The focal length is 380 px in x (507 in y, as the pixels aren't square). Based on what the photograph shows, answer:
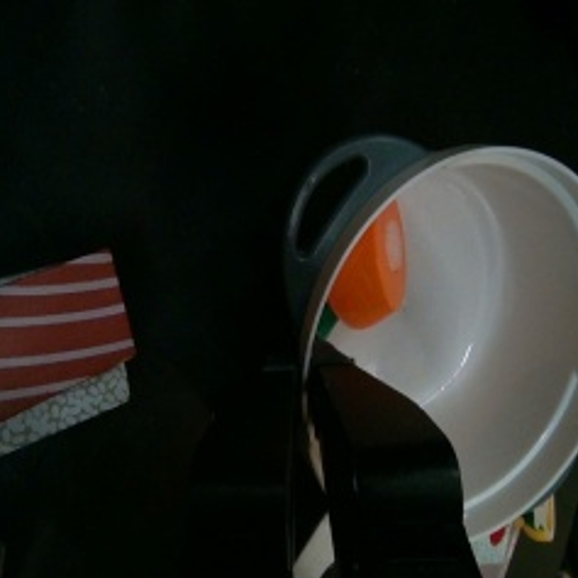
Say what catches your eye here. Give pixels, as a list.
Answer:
- striped cloth (42, 323)
- pot (493, 323)
- orange ball (371, 269)

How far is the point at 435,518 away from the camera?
70 mm

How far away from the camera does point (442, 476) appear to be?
0.230 ft

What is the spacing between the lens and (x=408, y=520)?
7.0cm

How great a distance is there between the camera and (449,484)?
70mm
